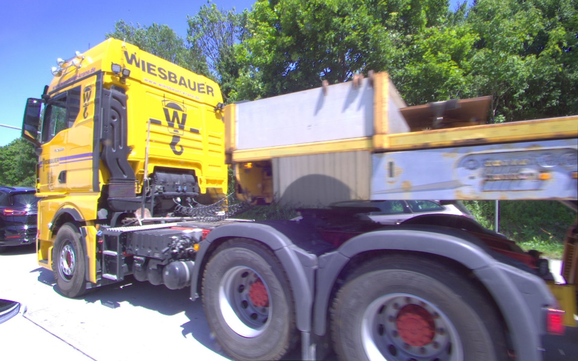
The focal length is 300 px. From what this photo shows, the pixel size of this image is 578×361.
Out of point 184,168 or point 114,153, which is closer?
point 114,153

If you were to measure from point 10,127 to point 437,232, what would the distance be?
26306 millimetres

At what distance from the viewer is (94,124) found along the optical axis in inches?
156

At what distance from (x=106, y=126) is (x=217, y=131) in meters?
2.05

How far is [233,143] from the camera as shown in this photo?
8.62ft

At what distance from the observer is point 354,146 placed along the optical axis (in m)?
2.00

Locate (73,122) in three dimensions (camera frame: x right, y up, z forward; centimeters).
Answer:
(-316, 89, 433)

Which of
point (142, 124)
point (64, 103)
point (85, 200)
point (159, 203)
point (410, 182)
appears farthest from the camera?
point (64, 103)

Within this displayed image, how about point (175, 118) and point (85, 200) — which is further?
point (175, 118)

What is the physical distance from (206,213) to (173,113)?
1.71m

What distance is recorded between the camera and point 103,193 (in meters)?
4.32

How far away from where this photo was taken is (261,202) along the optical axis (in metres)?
3.00

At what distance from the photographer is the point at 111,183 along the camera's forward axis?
408cm

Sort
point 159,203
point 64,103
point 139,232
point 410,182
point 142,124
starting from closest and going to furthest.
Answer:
point 410,182 < point 139,232 < point 142,124 < point 159,203 < point 64,103

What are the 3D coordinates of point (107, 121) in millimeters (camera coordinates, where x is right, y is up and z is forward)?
(-2472, 843, 4007)

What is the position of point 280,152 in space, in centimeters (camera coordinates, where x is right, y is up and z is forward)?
(-7, 25, 225)

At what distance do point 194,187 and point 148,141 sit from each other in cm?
115

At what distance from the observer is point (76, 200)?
4.18 meters

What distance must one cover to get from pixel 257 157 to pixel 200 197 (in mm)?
3678

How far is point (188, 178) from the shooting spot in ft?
16.9

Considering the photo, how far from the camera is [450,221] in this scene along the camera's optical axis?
333 centimetres

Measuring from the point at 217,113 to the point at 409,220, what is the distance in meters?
4.02
